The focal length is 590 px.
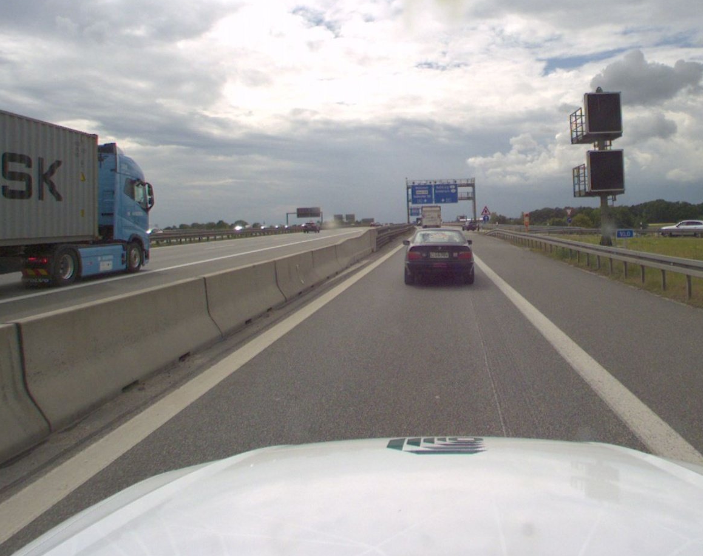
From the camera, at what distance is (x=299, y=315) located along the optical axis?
999 cm

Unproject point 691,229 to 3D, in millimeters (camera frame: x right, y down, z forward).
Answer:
(28252, -3829, 45152)

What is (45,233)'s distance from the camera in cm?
1508

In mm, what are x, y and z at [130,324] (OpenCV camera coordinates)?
(-2101, 419, 6206)

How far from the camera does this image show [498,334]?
7747mm

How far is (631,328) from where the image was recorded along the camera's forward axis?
780 centimetres

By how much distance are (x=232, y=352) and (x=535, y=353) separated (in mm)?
3522

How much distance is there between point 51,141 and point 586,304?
1293cm

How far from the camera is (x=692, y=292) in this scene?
1102cm

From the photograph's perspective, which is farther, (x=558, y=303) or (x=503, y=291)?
(x=503, y=291)

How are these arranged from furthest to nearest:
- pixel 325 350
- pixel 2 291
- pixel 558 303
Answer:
pixel 2 291
pixel 558 303
pixel 325 350

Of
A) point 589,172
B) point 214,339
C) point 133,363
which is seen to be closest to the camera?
point 133,363

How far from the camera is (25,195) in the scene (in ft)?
46.2

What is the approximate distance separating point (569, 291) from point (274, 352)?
7229mm

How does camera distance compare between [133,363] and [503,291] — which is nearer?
[133,363]

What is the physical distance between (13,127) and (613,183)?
63.6 ft

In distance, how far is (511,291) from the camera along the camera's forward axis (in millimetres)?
12221

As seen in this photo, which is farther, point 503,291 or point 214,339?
point 503,291

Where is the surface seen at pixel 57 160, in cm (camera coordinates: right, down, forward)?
(-707, -290, 1537)

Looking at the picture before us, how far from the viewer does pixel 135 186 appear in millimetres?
19156

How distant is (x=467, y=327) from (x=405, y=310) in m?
1.92

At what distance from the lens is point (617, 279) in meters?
14.5

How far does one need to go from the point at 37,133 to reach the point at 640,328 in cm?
1377
